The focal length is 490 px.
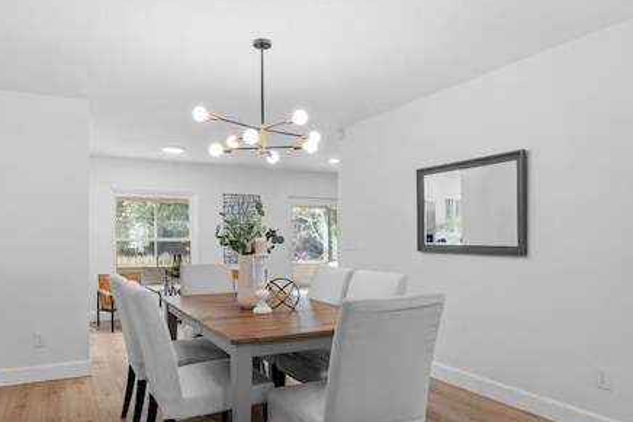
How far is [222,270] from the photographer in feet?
13.5

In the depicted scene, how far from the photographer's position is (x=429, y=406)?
10.9ft

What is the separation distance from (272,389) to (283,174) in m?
6.24

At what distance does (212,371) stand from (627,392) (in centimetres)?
230

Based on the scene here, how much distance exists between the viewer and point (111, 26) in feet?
9.10

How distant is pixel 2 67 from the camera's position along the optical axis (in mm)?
3325

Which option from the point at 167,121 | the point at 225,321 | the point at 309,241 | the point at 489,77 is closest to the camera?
the point at 225,321

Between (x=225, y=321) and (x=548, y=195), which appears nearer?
(x=225, y=321)

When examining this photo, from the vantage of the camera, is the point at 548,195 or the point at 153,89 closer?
the point at 548,195

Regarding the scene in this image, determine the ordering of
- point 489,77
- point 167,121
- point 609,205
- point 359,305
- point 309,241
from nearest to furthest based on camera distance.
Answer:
1. point 359,305
2. point 609,205
3. point 489,77
4. point 167,121
5. point 309,241

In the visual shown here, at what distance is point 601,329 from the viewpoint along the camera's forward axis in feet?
9.66

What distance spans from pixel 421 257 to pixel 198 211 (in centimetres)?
428

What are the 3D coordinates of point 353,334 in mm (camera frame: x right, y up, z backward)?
(127, -434, -1712)

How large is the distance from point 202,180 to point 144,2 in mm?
5155

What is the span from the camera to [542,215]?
3.30 metres

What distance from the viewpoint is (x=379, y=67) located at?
3526 millimetres

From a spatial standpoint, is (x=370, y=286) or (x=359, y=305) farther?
(x=370, y=286)

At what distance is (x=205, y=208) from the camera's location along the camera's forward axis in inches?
298

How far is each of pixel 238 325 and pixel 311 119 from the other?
305 cm

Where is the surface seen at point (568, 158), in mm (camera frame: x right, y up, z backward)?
(1543, 315, -3158)

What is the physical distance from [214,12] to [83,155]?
211 cm

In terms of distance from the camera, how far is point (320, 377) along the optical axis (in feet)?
9.25

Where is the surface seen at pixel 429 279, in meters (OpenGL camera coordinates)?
(0.93, -0.57, -4.13)
